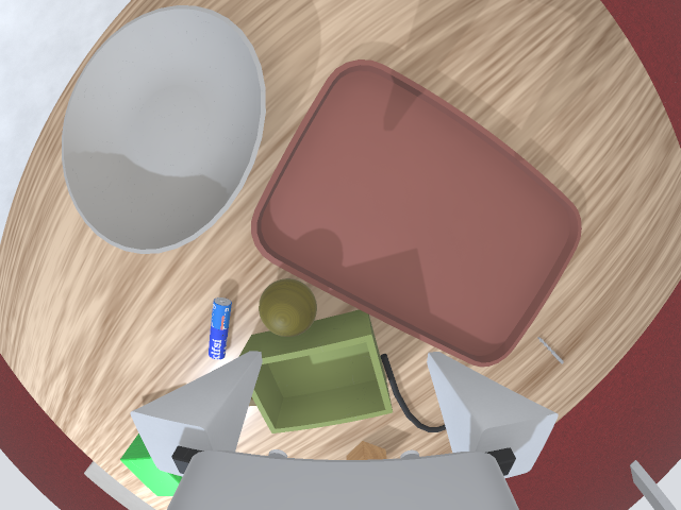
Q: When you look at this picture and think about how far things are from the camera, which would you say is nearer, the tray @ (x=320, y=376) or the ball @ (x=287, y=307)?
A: The ball
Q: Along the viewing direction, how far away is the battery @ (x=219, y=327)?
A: Roughly 21.8 cm
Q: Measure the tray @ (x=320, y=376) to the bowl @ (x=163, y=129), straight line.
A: Roughly 23.0 cm
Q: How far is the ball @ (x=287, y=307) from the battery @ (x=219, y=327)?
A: Roughly 7.0 cm
